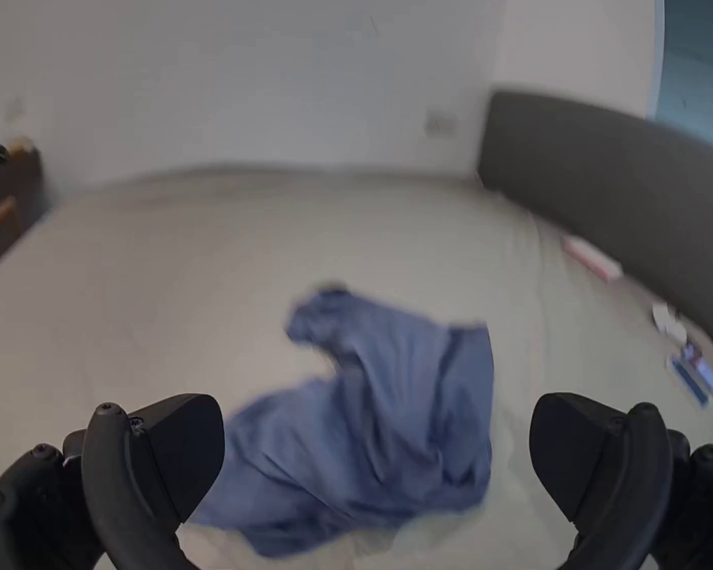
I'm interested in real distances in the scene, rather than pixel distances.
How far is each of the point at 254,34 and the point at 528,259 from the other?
4.177 ft

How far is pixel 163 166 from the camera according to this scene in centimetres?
97.2

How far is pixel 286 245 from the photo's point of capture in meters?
0.675

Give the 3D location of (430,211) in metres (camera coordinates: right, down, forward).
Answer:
(0.265, -0.265, 0.985)

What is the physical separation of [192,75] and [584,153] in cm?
150.6

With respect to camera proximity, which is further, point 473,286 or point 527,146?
point 527,146

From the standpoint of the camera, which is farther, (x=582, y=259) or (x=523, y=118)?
(x=523, y=118)

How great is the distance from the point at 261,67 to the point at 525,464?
1.354 meters

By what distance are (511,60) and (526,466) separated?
1557 millimetres

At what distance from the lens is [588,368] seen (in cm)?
40.9

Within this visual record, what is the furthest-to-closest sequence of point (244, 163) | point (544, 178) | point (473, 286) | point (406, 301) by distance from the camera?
1. point (244, 163)
2. point (544, 178)
3. point (473, 286)
4. point (406, 301)

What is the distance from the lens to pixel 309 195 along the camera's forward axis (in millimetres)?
973

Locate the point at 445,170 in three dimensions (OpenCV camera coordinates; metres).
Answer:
(0.451, -0.584, 1.345)

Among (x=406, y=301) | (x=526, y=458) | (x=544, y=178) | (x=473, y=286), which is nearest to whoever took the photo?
(x=526, y=458)

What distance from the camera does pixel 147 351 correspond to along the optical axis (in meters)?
0.369

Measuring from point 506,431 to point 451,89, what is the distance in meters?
1.389

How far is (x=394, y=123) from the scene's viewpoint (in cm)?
114.8

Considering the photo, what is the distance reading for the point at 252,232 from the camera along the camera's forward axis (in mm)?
714

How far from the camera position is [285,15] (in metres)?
0.758

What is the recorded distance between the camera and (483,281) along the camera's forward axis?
0.626 m

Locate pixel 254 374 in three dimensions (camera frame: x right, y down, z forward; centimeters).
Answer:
(-14.3, 12.6, 37.7)

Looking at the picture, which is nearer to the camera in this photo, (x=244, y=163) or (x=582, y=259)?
(x=582, y=259)

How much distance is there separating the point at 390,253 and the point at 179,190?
83.5 centimetres
